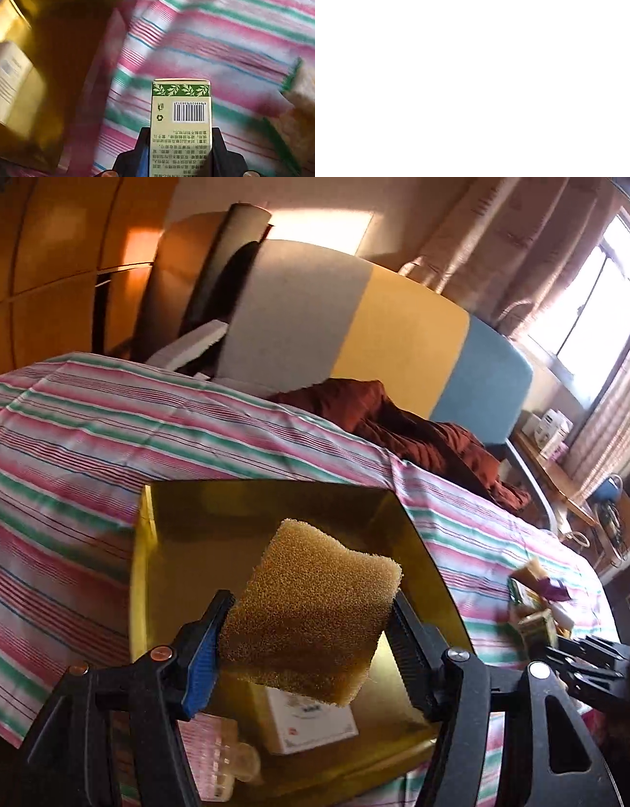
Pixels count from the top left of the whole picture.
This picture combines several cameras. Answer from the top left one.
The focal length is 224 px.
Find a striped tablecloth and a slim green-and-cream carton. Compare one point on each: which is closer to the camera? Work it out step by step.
Striped tablecloth: at (252, 25), depth ≈ 26.7 cm
Slim green-and-cream carton: at (180, 148), depth ≈ 10.0 cm
Compare the depths: 10.0 < 26.7
Closer: slim green-and-cream carton
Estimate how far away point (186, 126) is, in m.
0.104
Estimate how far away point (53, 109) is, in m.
0.225
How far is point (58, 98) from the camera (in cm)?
23.2
